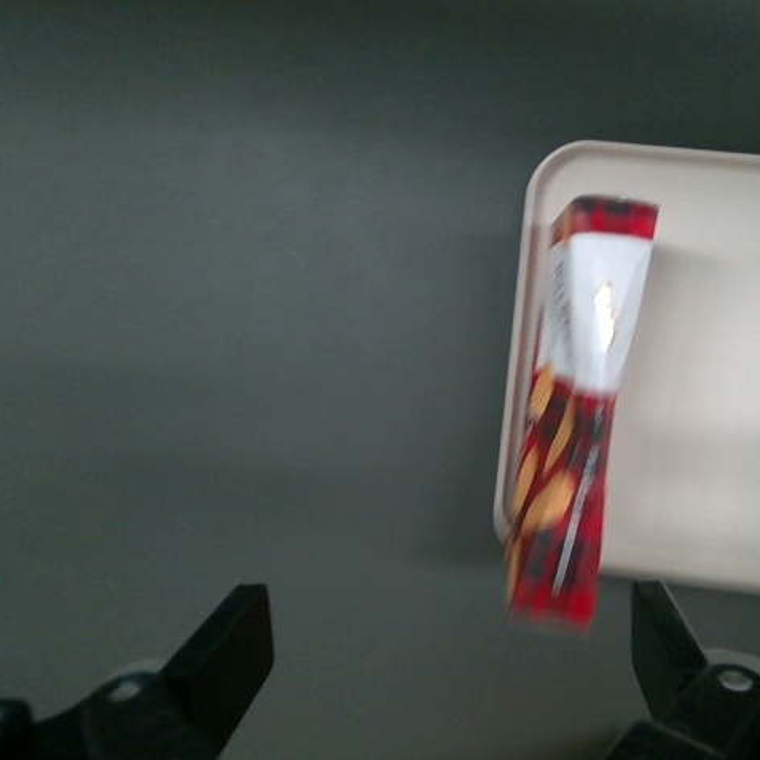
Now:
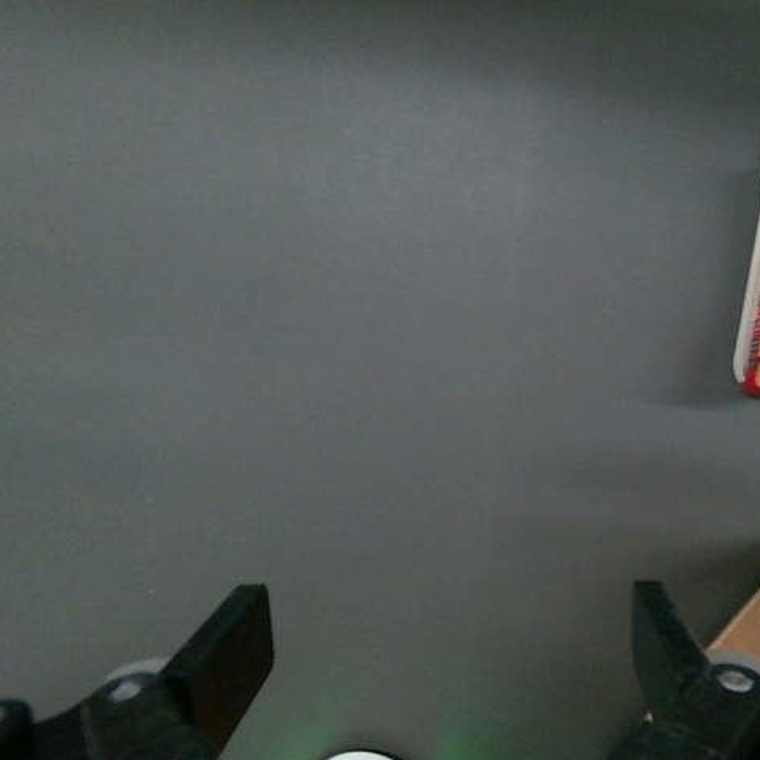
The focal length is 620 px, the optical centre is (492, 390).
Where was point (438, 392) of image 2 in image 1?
[100, 544]
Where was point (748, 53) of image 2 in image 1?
[487, 70]
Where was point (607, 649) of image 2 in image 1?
out of view
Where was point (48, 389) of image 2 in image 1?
out of view
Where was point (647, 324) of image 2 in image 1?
[374, 452]
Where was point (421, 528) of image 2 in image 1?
hidden
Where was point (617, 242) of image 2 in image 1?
[324, 338]
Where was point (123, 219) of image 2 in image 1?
out of view
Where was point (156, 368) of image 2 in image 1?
out of view
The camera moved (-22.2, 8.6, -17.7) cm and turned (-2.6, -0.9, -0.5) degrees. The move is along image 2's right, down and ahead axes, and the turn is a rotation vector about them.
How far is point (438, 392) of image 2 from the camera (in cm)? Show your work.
Match in image 1: (100, 544)
Lens distortion: small
Corrected for the turn = (100, 544) rotated by (2.6, 0.9, 0.5) degrees = (116, 510)
Disparity in x = 116 - 438 = -322 px
Pixels from centre = 116 - 492 = -376 px
Depth = (focal length × move right - pixels from centre × move ahead) / disparity = (620 × (-22.2) - (-376) × (-17.7)) / (-322) = (-13764 - 6655.2) / (-322) = -20419.2 / (-322) = 63.4 cm
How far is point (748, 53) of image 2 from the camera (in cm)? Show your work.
Match in image 1: (487, 70)
Lens distortion: small
Corrected for the turn = (487, 70) rotated by (2.6, 0.9, 0.5) degrees = (500, 33)
Disparity in x = 500 - 748 = -248 px
Pixels from centre = 500 - 492 = 8 px
Depth = (focal length × move right - pixels from centre × move ahead) / disparity = (620 × (-22.2) - 8 × (-17.7)) / (-248) = (-13764 - (-141.6)) / (-248) = -13622.4 / (-248) = 54.9 cm
